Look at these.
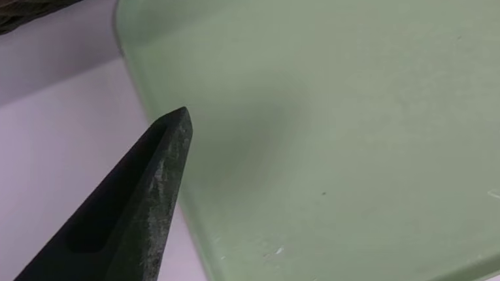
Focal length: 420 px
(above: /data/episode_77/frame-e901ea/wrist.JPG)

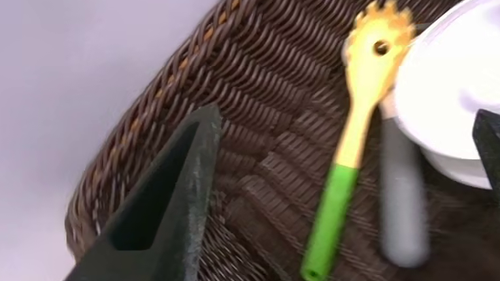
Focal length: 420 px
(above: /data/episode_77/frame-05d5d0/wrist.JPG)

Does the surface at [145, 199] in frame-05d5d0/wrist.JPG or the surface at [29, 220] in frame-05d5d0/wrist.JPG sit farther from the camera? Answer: surface at [29, 220] in frame-05d5d0/wrist.JPG
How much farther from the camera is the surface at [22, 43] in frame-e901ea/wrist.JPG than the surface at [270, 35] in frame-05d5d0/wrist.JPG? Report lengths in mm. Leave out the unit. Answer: 92
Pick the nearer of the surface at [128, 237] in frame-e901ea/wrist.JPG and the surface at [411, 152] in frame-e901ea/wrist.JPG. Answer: surface at [128, 237] in frame-e901ea/wrist.JPG
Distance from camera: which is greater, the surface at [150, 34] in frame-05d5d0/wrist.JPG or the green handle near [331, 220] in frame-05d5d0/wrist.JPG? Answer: green handle near [331, 220] in frame-05d5d0/wrist.JPG
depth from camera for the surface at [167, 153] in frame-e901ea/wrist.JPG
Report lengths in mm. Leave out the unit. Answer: 106
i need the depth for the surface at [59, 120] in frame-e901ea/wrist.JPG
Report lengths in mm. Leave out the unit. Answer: 317
